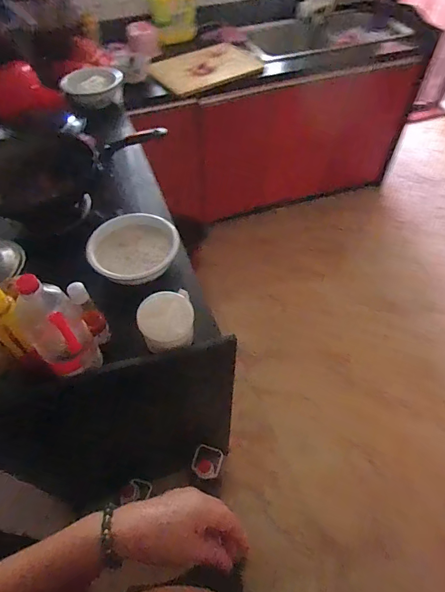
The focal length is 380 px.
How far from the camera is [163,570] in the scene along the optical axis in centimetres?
34.3

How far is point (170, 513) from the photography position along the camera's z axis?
0.366m

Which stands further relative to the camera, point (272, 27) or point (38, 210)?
point (272, 27)

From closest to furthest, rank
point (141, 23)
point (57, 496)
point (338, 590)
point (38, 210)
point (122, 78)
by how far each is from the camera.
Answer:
point (57, 496)
point (38, 210)
point (338, 590)
point (122, 78)
point (141, 23)

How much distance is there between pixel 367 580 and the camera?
1268 millimetres

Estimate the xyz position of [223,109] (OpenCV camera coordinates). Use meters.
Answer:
(-0.001, -0.864, 1.807)

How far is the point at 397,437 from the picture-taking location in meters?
1.578

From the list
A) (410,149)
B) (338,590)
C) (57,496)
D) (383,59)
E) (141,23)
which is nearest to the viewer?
(57,496)

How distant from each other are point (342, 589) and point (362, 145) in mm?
2075

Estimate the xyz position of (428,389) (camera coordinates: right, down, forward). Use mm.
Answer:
(922, 424, 1710)

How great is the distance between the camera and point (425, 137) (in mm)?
2477

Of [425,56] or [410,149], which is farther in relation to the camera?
[410,149]

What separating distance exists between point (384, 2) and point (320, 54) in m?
0.537

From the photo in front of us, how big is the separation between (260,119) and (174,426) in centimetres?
155.9

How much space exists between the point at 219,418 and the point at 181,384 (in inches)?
7.63

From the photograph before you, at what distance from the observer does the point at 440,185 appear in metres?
2.499

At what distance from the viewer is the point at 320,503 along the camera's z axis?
1.386 metres

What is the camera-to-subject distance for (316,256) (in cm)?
216.8

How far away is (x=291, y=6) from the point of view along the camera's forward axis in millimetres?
1865

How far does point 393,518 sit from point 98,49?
215.5 centimetres

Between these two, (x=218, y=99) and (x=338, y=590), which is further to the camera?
(x=218, y=99)

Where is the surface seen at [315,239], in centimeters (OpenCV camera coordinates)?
(52.2, -31.1, 217.2)

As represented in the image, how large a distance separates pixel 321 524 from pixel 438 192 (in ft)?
6.989
